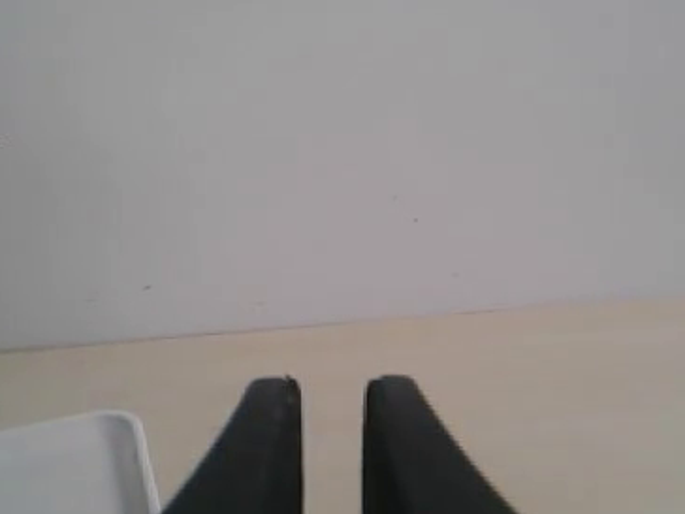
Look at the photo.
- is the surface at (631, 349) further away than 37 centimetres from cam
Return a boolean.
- true
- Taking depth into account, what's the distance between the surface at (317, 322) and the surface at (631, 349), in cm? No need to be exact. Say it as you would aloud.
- twenty-three centimetres
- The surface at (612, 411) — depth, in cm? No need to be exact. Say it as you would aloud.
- fifty-eight centimetres
